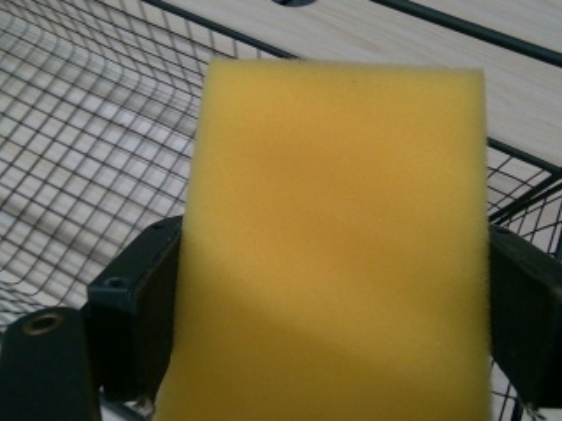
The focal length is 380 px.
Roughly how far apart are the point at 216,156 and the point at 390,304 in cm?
5.0

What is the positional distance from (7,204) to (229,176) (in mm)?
210

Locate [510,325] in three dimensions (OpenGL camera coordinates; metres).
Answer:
(0.046, -0.023, -0.076)

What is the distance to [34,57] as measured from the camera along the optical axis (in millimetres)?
264

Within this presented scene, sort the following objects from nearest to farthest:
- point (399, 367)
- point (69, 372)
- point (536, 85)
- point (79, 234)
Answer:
point (69, 372), point (399, 367), point (79, 234), point (536, 85)

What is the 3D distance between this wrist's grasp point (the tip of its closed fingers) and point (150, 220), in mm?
142

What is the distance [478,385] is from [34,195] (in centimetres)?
24.9

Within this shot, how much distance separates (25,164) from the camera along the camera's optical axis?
23.9 centimetres

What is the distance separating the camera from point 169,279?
0.263ft

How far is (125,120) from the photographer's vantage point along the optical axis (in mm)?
248

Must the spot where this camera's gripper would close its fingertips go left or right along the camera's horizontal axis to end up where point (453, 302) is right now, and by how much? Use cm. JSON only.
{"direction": "right", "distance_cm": 2.6}

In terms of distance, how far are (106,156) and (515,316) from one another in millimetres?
233

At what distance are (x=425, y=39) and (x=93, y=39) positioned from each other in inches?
9.00

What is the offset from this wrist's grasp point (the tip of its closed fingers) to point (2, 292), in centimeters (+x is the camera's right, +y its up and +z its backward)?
(-16.6, -3.9, -10.2)

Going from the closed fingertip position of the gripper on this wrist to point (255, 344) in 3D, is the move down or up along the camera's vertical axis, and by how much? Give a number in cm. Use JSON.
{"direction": "down", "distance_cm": 2.2}

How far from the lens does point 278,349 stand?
7.9cm

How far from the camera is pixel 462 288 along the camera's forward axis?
0.079m

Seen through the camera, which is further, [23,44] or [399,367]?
[23,44]

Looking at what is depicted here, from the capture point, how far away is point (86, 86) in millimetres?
257

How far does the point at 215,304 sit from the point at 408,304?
4.1 centimetres

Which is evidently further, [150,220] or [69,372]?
[150,220]

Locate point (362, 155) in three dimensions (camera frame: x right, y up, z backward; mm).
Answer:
(18, 12, -85)

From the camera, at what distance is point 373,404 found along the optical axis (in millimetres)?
76

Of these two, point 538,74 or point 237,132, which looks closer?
point 237,132

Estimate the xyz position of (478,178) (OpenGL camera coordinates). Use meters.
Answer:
(0.043, 0.007, -0.083)

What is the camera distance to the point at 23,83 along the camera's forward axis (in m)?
0.258

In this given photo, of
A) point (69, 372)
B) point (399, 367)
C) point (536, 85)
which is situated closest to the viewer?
point (69, 372)
